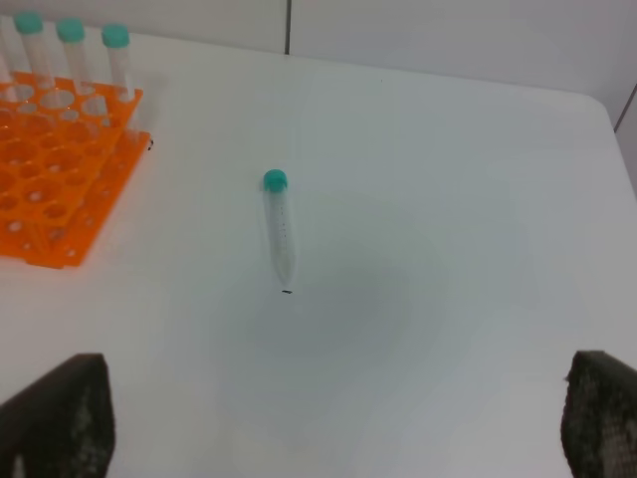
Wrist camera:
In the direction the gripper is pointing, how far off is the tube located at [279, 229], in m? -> 0.383 metres.
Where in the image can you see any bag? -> I'd need a view that shows the bag, and this one doesn't.
